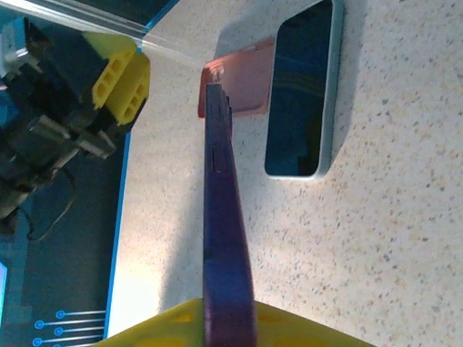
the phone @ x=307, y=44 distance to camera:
11.9 inches
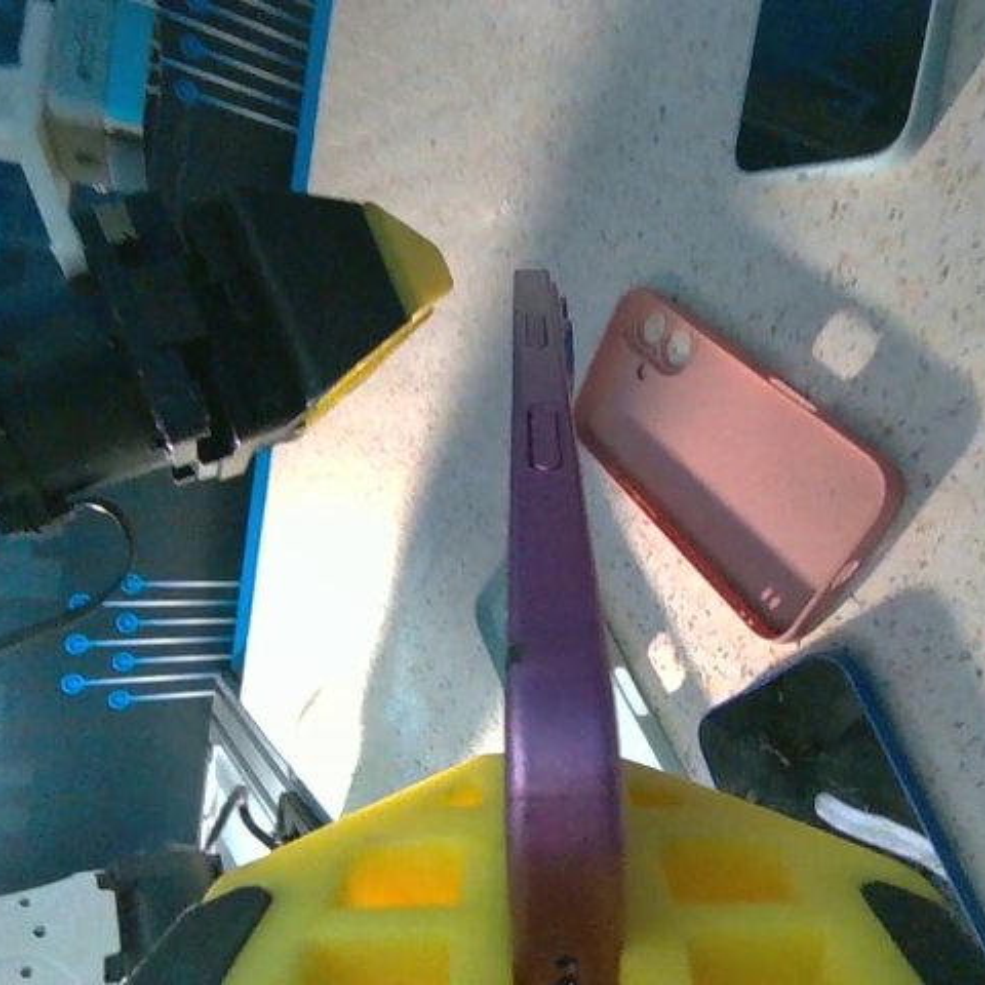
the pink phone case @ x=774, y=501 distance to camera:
11.2 inches
